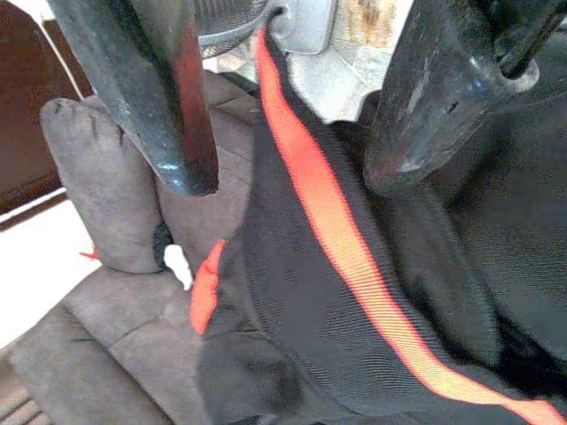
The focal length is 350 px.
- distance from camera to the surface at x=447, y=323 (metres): 0.10
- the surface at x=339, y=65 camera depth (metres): 0.89
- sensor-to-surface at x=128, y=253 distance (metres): 0.92
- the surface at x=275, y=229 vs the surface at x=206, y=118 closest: surface at x=206, y=118
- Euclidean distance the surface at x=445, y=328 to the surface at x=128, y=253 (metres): 0.94
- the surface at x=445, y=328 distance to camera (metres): 0.10
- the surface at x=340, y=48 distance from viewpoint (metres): 0.86
